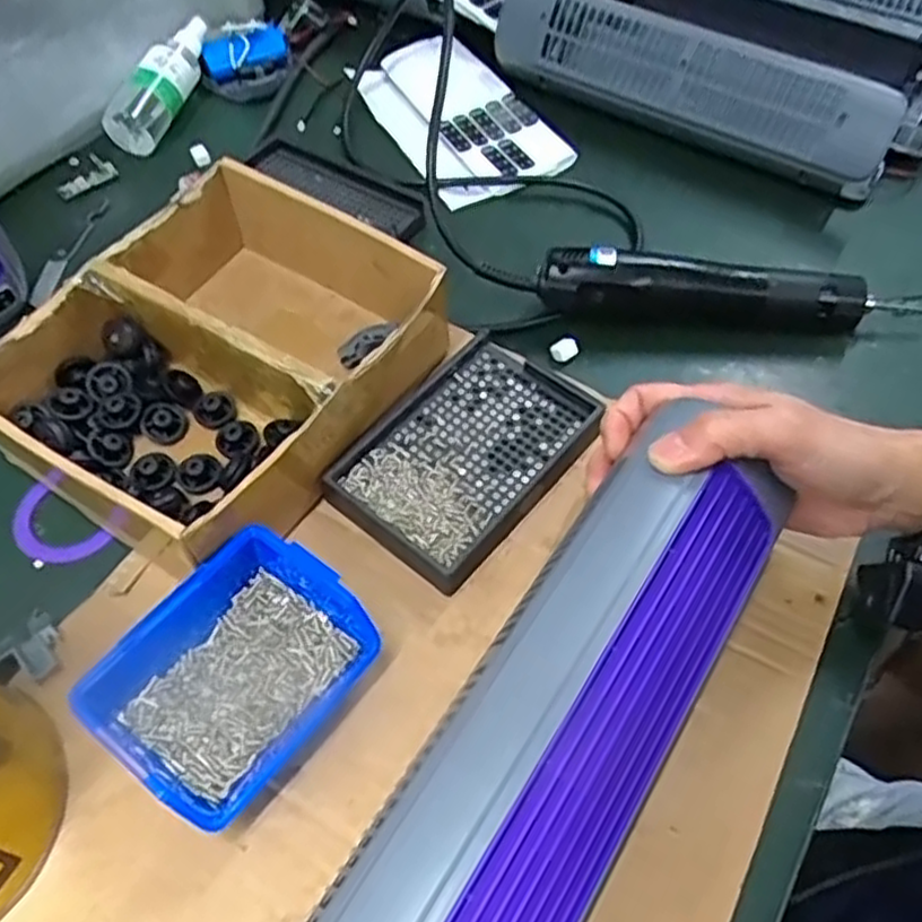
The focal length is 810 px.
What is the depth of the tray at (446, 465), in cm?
44.8
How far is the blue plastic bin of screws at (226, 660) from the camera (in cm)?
36.3
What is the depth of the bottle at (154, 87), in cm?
63.2
